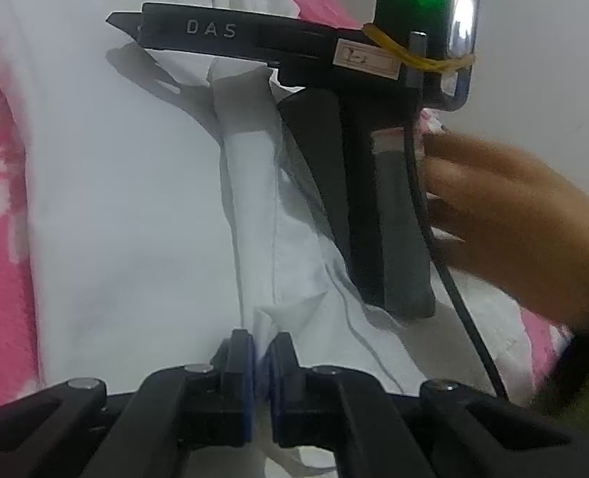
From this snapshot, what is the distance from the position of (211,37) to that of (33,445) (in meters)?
0.19

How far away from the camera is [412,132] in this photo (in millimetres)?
228

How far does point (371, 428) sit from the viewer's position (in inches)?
3.24

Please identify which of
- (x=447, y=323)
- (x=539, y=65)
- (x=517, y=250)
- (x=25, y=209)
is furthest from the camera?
(x=539, y=65)

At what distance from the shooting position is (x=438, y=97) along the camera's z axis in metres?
0.23

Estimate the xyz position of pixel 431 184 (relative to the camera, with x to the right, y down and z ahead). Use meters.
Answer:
(0.062, -0.024, 0.234)

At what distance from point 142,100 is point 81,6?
0.07m

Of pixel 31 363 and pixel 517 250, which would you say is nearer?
pixel 31 363

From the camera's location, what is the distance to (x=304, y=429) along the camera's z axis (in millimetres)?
104

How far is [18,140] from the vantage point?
0.494 feet

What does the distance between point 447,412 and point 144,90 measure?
187mm

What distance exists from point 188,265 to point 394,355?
0.346 feet

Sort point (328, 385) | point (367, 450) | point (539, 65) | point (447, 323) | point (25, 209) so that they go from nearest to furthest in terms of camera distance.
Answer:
1. point (367, 450)
2. point (328, 385)
3. point (25, 209)
4. point (447, 323)
5. point (539, 65)

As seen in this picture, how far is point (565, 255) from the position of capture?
0.21 metres

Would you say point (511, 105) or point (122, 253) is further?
point (511, 105)

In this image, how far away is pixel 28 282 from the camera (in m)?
0.12

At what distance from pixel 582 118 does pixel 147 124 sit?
1.53 m

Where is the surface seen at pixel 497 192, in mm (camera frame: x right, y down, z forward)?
(90, -20, 224)

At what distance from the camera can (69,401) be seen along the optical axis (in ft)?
0.28

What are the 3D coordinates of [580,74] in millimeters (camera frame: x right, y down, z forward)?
(881, -489, 1399)

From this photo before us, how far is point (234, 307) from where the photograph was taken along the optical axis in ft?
0.58

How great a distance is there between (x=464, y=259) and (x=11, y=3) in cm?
23.3

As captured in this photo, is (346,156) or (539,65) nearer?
(346,156)
